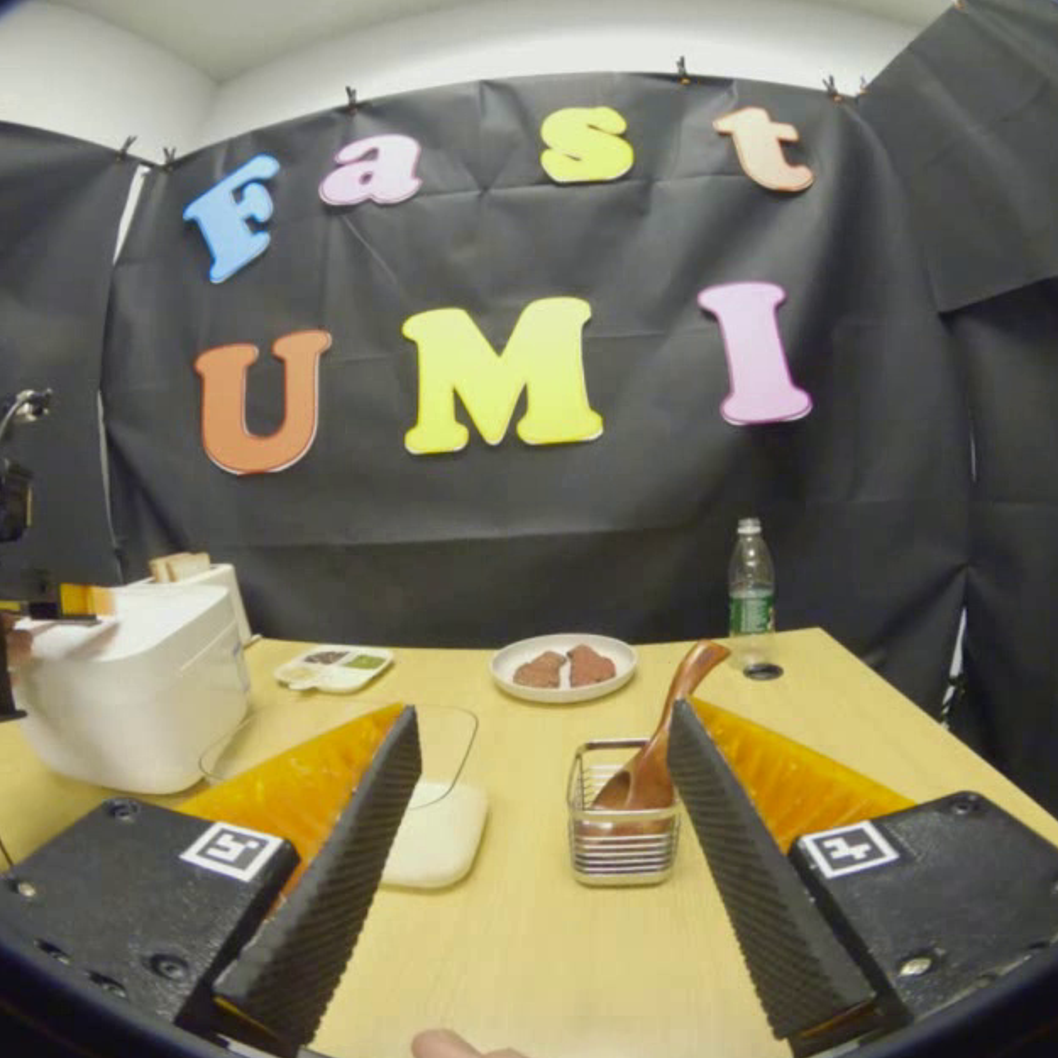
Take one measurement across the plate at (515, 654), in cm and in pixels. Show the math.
True span ≈ 20.1 cm
Edge pixels: (490, 668), (635, 668)
Span in the image = 635 - 490 = 145 px
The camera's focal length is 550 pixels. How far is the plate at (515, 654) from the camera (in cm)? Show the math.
Distance = focal length * true span / span in the image = 550 * 20.1 / 145 = 76.2 cm
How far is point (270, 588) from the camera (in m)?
0.926
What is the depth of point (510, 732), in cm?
56.8
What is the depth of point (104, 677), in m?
0.322
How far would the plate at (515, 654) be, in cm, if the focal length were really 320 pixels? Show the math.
Distance = focal length * true span / span in the image = 320 * 20.1 / 145 = 44.4 cm
